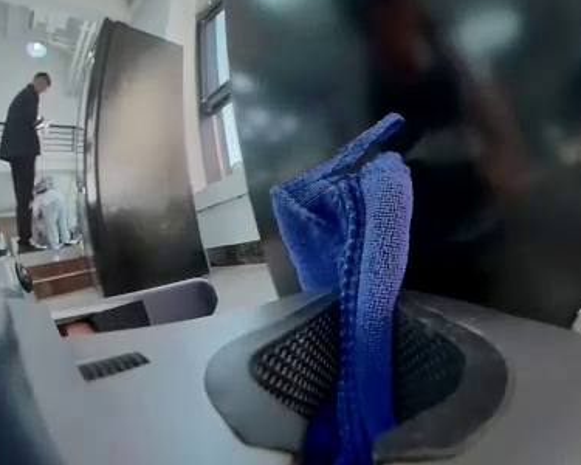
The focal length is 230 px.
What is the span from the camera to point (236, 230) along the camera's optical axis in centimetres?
110.2

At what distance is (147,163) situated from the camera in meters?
0.867

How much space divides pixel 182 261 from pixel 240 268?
0.240m

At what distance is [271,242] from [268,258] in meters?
0.015

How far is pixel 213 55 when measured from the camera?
1.543 m

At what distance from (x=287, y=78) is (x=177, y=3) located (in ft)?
7.527

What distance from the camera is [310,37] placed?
12.1 centimetres

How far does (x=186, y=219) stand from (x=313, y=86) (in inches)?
37.78

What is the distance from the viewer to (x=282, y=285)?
19.6cm

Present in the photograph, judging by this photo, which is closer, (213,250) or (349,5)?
(349,5)

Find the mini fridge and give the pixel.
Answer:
[558,81]

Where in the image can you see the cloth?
(352,282)

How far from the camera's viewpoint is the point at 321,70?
0.123 meters

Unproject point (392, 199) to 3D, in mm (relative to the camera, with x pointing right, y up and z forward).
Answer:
(39, 12, 84)

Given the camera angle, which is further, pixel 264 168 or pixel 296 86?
pixel 264 168

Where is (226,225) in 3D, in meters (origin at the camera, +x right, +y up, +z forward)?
(-0.296, 0.027, 1.137)

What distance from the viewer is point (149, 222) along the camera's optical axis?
878 mm

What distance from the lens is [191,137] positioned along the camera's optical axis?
1.578m

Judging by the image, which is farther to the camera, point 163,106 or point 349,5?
point 163,106
